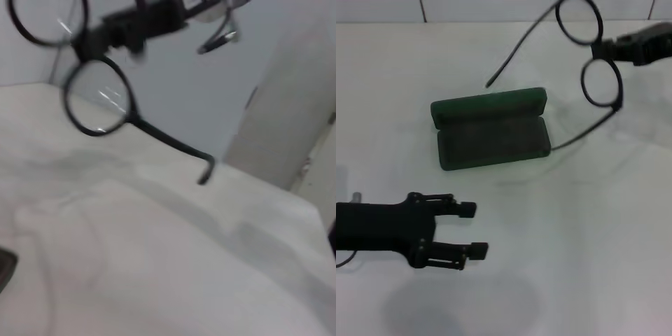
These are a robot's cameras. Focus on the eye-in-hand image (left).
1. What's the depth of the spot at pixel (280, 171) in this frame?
188.3 centimeters
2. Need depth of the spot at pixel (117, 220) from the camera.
45.1 centimeters
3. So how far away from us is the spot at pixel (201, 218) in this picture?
54.6 centimeters
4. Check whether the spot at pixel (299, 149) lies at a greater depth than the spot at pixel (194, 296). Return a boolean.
true
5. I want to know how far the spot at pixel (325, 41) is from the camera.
165.9 centimeters
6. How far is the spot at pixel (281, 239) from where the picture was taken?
58.6 centimeters
